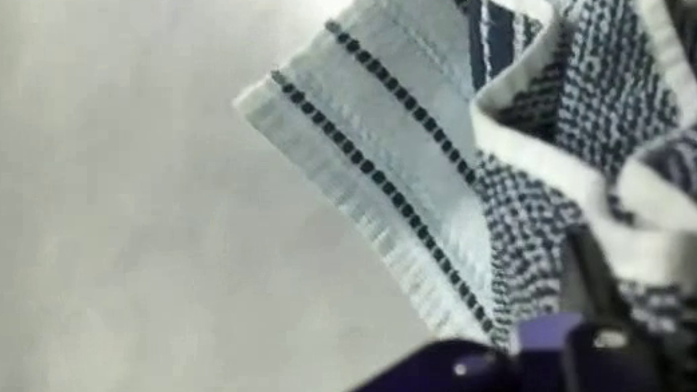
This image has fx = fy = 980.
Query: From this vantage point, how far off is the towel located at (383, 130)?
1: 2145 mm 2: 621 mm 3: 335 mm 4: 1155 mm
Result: 3
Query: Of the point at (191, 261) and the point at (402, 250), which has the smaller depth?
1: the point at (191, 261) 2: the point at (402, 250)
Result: 2
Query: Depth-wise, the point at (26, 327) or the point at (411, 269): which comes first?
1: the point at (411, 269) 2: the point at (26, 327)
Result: 1
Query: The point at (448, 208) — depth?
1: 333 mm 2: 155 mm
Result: 1
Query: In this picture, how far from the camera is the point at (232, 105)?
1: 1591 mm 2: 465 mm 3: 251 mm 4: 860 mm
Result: 2
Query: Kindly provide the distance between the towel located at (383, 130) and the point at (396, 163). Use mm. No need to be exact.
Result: 12 mm
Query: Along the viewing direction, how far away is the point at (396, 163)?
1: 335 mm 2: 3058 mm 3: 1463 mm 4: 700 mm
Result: 1
